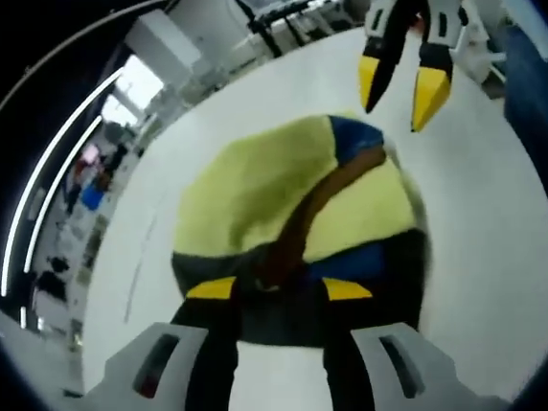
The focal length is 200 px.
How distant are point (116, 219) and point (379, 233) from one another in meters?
0.86

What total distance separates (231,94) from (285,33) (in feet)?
4.42

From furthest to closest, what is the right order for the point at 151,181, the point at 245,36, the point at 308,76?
1. the point at 245,36
2. the point at 151,181
3. the point at 308,76

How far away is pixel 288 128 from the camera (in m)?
0.15

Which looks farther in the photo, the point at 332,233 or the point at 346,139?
the point at 346,139

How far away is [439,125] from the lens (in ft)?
0.46

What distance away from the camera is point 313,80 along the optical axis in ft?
0.99

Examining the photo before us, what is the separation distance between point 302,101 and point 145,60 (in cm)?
459.6

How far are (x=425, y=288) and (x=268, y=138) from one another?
6.10 inches

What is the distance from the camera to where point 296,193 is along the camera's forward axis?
151 mm

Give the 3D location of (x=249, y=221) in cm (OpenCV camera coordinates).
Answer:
(-1.7, 1.2, 14.4)

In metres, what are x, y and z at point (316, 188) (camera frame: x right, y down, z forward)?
(0.033, -0.013, 0.155)

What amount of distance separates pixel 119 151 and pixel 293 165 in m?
2.63

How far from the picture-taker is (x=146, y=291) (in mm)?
266

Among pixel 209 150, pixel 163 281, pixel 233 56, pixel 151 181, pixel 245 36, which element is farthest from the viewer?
pixel 233 56

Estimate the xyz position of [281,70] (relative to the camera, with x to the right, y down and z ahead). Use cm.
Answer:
(1.6, -32.6, 41.5)

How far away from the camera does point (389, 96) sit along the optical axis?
7.58 inches

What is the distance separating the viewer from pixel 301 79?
1.086 feet

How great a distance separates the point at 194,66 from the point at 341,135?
11.649 ft

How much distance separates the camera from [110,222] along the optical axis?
693 millimetres

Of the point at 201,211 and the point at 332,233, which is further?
the point at 201,211

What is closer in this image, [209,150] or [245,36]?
[209,150]

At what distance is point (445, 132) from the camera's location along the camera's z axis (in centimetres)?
13.3
